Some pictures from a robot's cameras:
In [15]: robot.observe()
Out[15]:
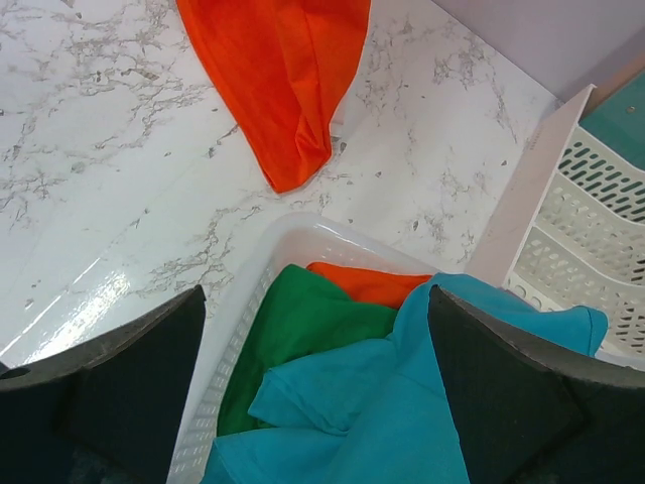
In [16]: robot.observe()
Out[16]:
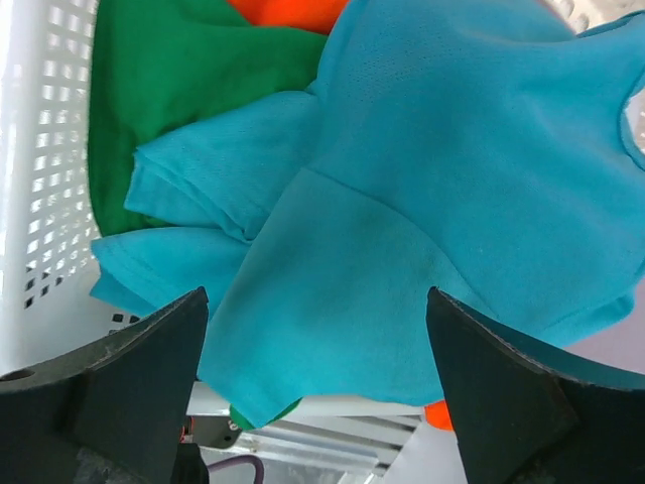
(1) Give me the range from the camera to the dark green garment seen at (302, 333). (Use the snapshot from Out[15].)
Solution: roughly 31.6 cm
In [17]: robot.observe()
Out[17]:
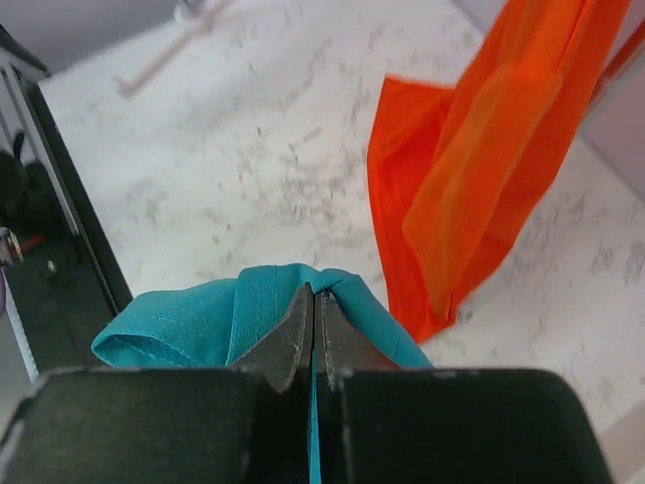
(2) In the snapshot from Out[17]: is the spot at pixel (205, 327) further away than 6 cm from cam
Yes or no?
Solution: yes
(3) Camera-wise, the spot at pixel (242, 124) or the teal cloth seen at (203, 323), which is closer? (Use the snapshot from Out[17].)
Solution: the teal cloth seen at (203, 323)
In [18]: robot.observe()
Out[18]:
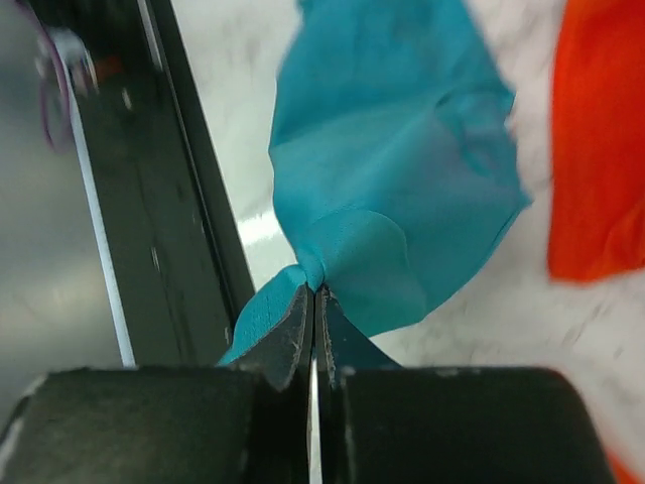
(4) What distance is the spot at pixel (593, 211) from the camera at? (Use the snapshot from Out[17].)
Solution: roughly 57.7 cm
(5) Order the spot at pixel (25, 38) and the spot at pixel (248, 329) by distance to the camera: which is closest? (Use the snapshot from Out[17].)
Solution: the spot at pixel (248, 329)
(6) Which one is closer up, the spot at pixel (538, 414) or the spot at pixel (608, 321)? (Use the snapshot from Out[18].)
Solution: the spot at pixel (538, 414)
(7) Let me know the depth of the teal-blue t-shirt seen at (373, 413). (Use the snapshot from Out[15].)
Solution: roughly 24.9 cm
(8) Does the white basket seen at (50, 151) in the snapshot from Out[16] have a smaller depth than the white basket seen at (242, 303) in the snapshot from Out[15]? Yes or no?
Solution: yes
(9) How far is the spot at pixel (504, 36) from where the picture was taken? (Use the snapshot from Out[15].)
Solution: roughly 58.9 cm
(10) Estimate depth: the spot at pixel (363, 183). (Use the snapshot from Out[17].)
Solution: roughly 59.9 cm
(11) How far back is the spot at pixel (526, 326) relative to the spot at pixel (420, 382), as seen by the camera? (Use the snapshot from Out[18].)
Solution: roughly 34.2 cm
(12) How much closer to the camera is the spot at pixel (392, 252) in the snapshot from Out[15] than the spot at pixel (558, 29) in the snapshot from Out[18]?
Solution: 7.7 cm
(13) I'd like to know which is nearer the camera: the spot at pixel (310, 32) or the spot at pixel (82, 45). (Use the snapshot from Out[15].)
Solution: the spot at pixel (310, 32)
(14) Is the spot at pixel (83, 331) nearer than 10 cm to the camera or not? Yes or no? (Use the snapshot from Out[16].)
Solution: no
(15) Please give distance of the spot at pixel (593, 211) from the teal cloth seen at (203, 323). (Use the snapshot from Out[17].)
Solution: roughly 62.7 cm
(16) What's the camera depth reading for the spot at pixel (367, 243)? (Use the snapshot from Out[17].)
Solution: roughly 56.9 cm
